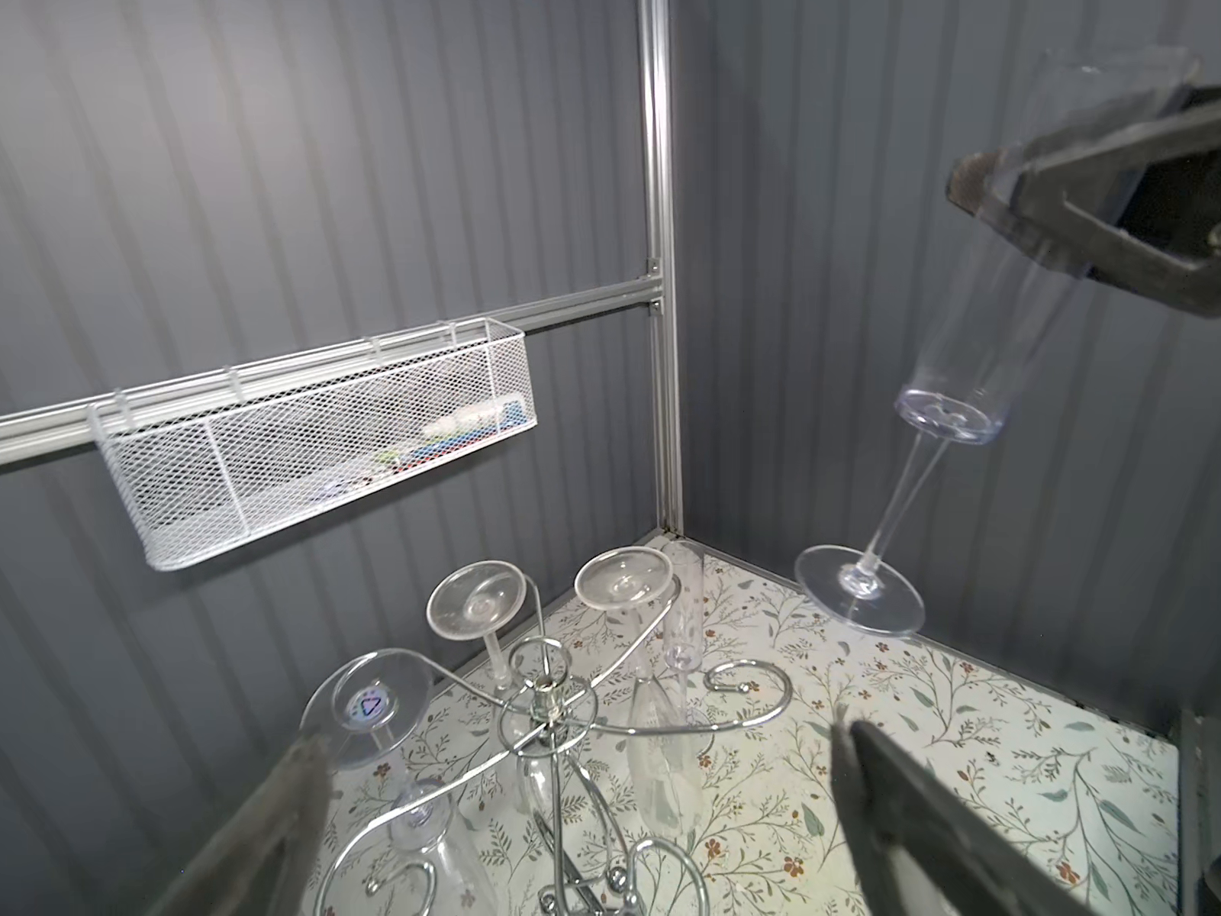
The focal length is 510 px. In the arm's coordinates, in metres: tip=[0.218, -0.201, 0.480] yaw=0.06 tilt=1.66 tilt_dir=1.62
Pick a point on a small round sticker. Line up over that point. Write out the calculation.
Small round sticker: at (369, 704)
Where the gripper would land: below the image
Error right in the image ≈ -0.132 m
Error up in the image ≈ 0.151 m
Image right, in the arm's axes = (cos(yaw), sin(yaw)) = (cos(0.06), sin(0.06)) = (0.998, 0.060)
Image up, in the arm's axes = (-sin(yaw), cos(yaw)) = (-0.060, 0.998)
Move = error right × image right + error up × image up = -0.132 × (0.998, 0.060) + 0.151 × (-0.060, 0.998) = (-0.141, 0.143) m
Target = tip + move = (0.218, -0.201) + (-0.141, 0.143) = (0.077, -0.058) m
Distance to move = √((-0.141)² + 0.143²) = 0.201 m
Lined up to begin with (within 0.02 m)? 0.201 ≥ 0.02, so no
